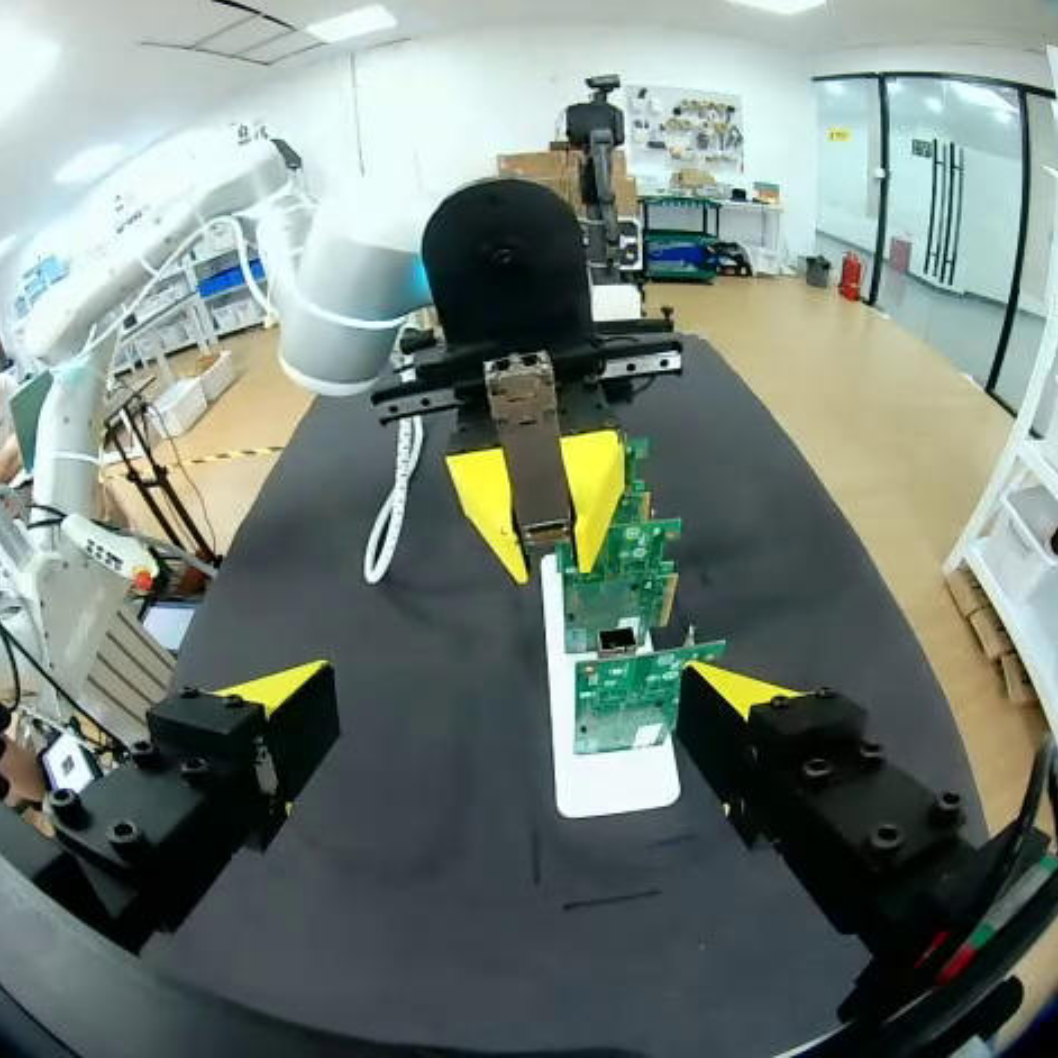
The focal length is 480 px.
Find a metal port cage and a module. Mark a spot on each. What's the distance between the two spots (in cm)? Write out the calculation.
Metal port cage: pixel (616, 639), depth ≈ 18.5 cm
Module: pixel (537, 463), depth ≈ 11.2 cm
Offset across the image ≈ 7.2 cm
Depth offset = 18.5 − 11.2 = 7.3 cm
Straight-line distance = √(offset across the image² + depth offset²) = √(7.2² + 7.3²) = 10.3 cm
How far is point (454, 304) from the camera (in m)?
0.190
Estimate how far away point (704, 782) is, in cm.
25.6
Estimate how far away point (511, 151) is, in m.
3.143
